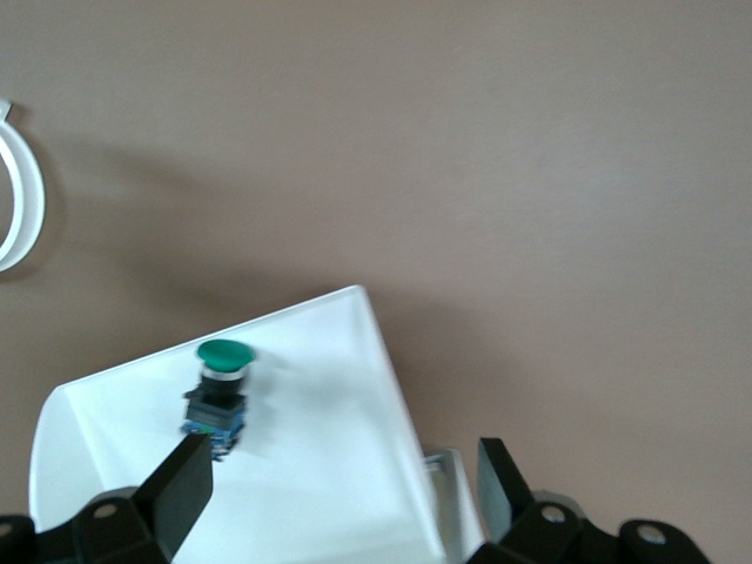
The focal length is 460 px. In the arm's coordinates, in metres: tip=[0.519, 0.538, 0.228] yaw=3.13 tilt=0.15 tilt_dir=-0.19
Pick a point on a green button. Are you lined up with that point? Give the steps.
Green button: at (223, 355)
Spot straight below the gripper: (402, 328)
Offset right in the image ≈ -0.115 m
Offset up in the image ≈ -0.001 m
Image right, in the arm's axes = (cos(yaw), sin(yaw)) = (cos(3.13), sin(3.13)) = (-1.000, 0.012)
Image up, in the arm's axes = (-sin(yaw), cos(yaw)) = (-0.012, -1.000)
Move = offset right × image right + offset up × image up = -0.115 × (-1.000, 0.012) + (-0.001) × (-0.012, -1.000) = (0.115, 0.000) m
Target = tip + move = (0.519, 0.538) + (0.115, 0.000) = (0.634, 0.538) m
Length of the move = √(0.115² + 0.000²) = 0.115 m
Lined up (within 0.02 m)? 0.115 ≥ 0.02, so no
